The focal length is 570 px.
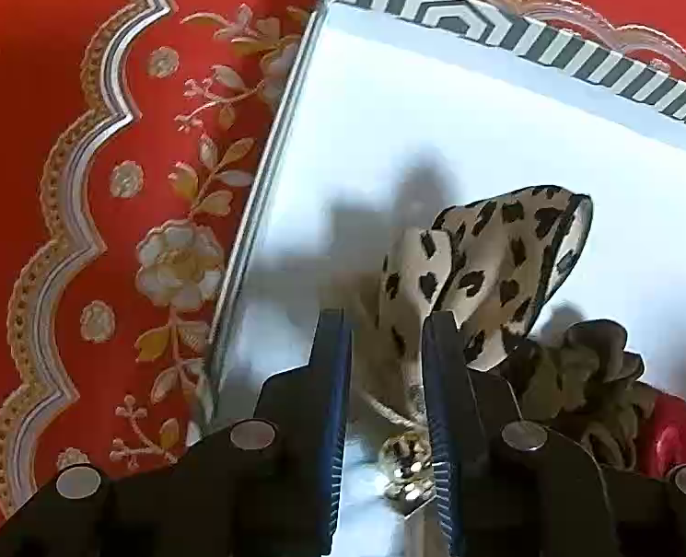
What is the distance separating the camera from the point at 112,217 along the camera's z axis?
6.48 inches

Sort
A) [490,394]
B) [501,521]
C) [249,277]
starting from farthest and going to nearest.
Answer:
[249,277], [490,394], [501,521]

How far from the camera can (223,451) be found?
0.079m

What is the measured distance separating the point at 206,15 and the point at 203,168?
0.060 metres

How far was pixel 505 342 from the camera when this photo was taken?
0.447 feet

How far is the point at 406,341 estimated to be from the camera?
136 millimetres

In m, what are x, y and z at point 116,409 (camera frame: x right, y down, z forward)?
(-0.066, 0.039, 0.154)

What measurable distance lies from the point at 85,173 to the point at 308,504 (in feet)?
0.446

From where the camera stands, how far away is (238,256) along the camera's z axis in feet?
0.442

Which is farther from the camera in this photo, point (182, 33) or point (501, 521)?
point (182, 33)

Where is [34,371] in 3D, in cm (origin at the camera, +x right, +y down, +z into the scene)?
(-9.2, 3.1, 15.1)

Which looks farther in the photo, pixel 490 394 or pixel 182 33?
pixel 182 33

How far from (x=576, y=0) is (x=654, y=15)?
4.9 cm

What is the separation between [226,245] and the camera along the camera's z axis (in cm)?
16.9

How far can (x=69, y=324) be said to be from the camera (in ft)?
0.512

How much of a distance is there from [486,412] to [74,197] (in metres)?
0.139

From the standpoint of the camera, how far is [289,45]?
18.7 centimetres

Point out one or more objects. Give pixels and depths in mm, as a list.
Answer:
- brown scrunchie [584, 377]: 158 mm
- leopard-print bow [492, 257]: 137 mm
